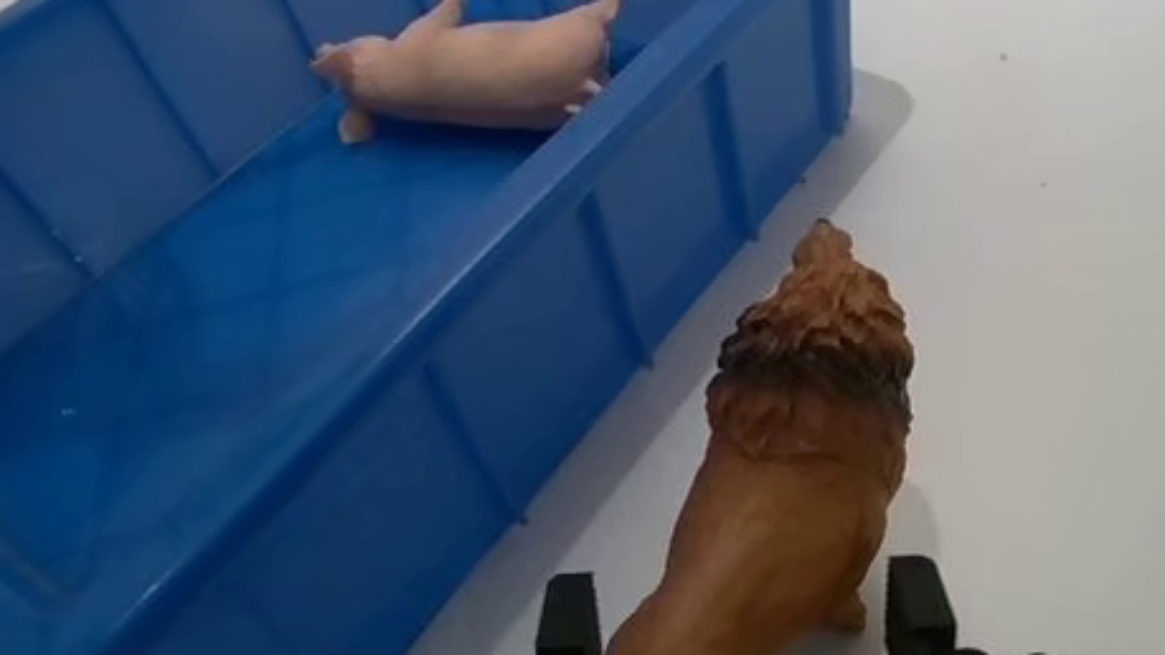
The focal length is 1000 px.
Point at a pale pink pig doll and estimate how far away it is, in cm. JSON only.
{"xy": [506, 72], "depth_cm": 28.2}
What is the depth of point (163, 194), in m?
0.288
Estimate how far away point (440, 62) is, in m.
0.285
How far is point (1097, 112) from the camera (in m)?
0.278
